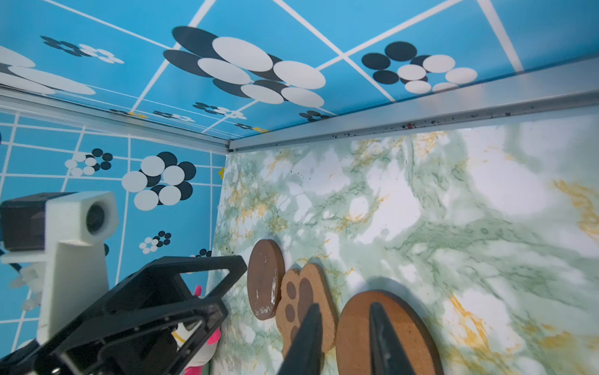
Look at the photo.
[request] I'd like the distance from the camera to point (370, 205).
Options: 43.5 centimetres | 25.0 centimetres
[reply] 25.0 centimetres
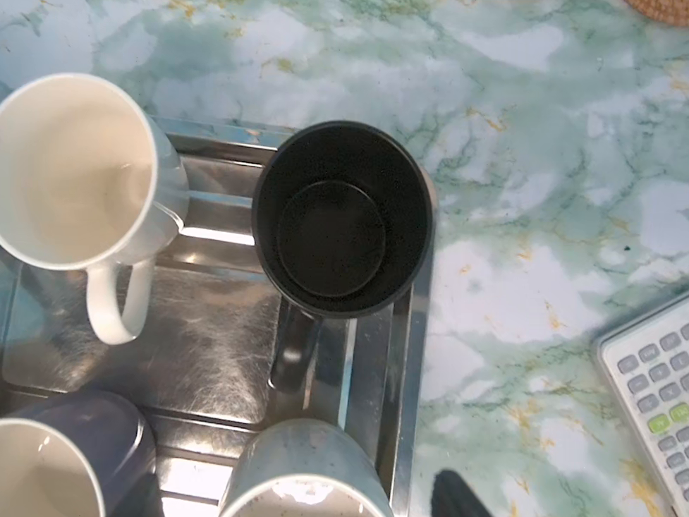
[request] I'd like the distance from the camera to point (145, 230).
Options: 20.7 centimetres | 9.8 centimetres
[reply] 20.7 centimetres
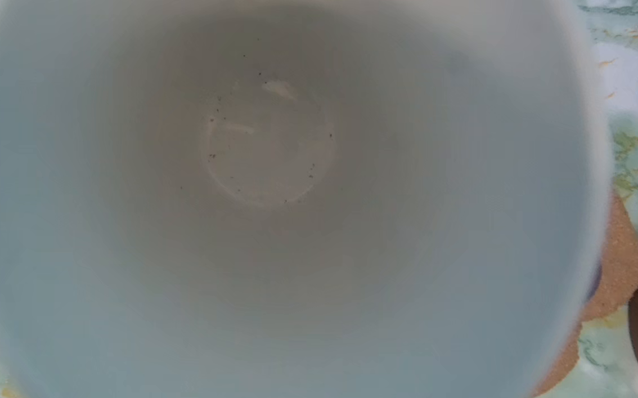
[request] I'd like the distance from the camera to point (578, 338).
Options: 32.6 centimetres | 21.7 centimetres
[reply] 21.7 centimetres
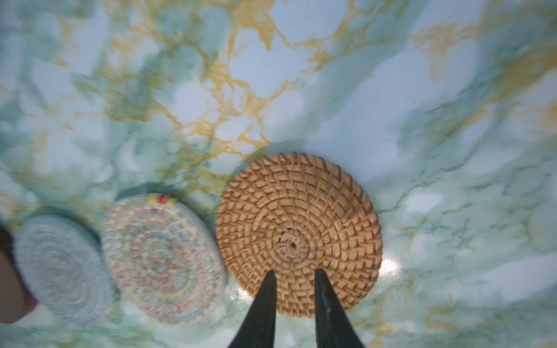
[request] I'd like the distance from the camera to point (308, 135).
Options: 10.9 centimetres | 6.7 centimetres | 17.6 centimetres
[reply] 10.9 centimetres
